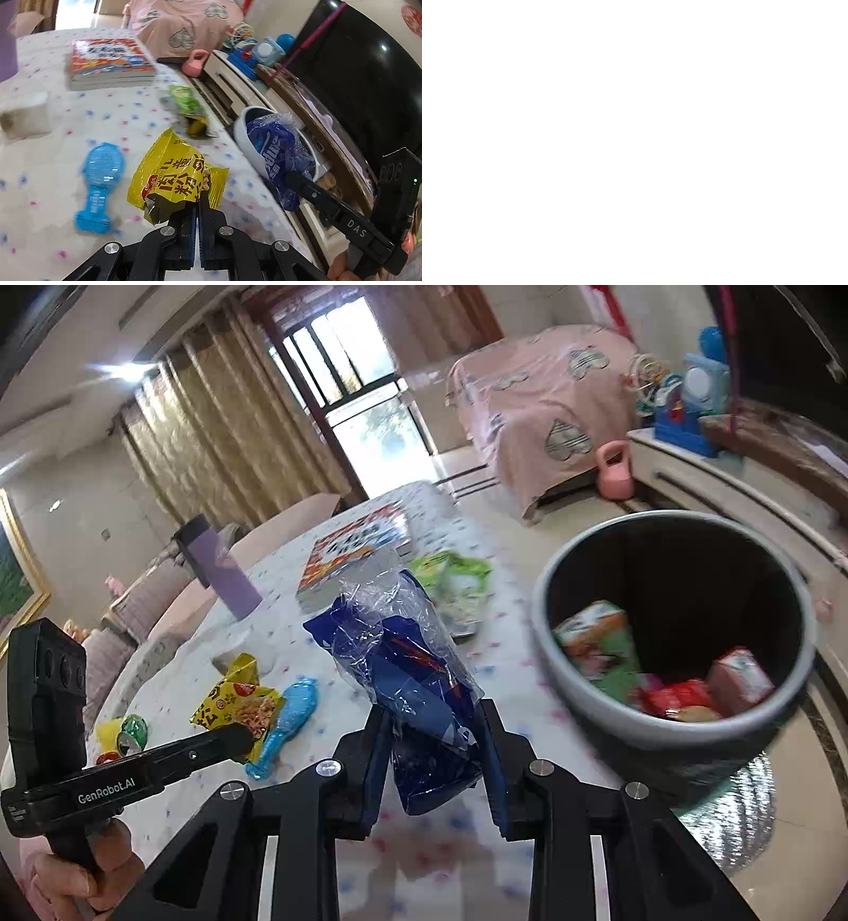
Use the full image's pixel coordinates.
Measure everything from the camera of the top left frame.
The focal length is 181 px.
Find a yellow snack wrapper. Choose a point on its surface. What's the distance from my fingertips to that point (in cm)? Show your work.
Where the fingertips would meet: pixel (193, 197), depth ≈ 13.1 cm
Yellow snack wrapper: pixel (171, 175), depth ≈ 10.7 cm
Forward = object depth − fingertip depth = 10.7 − 13.1 = -2.4 cm
Right of the fingertips ≈ -1.3 cm
Down from the fingertips ≈ -2.0 cm
Distance = √(forward² + right² + down²) = √((-2.4)² + (-1.3)² + (-2.0)²) = 3.4 cm
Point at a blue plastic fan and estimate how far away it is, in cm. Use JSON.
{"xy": [101, 183], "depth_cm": 16.3}
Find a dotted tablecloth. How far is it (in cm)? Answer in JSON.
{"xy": [43, 192], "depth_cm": 13.5}
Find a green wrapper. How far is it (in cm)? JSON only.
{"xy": [187, 102], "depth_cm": 29.2}
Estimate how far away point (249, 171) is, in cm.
26.5
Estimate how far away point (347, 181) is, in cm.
64.7
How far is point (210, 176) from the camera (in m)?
0.124
